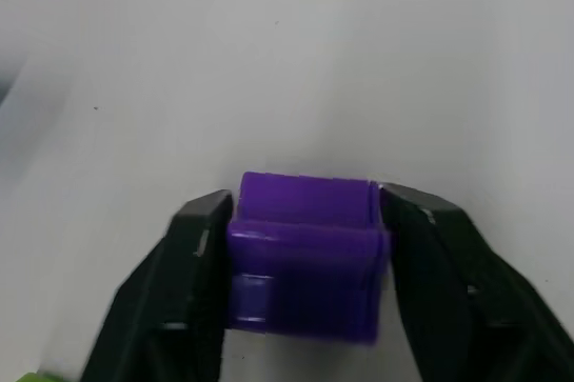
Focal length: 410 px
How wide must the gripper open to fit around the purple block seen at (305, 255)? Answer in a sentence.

For the purple block seen at (305, 255), the width is 1 inch.

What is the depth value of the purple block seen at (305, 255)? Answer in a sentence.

The estimated depth of the purple block seen at (305, 255) from the camera is 3 inches.

